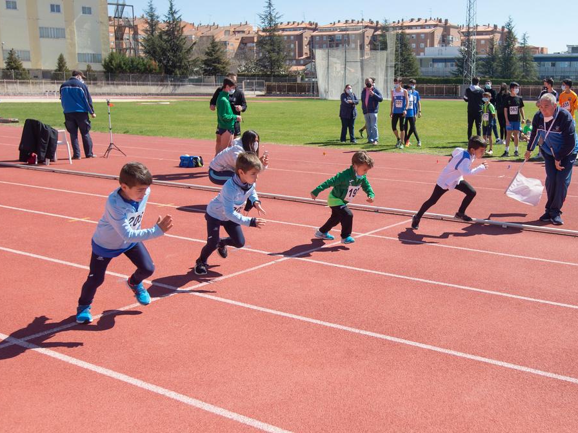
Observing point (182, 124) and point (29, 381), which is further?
point (182, 124)

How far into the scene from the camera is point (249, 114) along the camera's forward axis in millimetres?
38920

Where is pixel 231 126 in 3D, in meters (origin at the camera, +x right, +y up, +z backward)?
(-1.32, 2.06, -14.24)

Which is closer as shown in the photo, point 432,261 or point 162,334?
point 162,334

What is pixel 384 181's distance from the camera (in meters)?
14.3

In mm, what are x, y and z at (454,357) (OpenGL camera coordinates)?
(1366, -1164, -5139)

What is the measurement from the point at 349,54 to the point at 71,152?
134ft

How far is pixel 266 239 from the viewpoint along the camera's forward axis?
29.4 ft

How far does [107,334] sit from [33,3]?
8375 centimetres

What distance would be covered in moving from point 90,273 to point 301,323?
200 centimetres

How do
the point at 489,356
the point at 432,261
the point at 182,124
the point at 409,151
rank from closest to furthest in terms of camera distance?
the point at 489,356 → the point at 432,261 → the point at 409,151 → the point at 182,124

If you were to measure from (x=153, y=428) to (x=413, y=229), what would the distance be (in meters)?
6.46

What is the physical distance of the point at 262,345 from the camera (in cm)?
532

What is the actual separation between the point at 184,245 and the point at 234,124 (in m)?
6.31

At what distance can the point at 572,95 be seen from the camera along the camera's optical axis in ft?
58.9

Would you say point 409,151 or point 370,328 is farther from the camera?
point 409,151

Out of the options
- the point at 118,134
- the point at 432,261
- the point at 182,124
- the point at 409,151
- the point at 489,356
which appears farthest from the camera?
the point at 182,124

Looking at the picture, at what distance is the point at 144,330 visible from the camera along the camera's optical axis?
562 cm

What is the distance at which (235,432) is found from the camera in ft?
13.0

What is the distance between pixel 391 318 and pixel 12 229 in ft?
20.4

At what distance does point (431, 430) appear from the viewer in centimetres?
401

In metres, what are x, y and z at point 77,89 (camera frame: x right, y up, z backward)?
(-5.78, 3.48, -16.94)

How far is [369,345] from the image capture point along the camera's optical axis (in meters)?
5.35
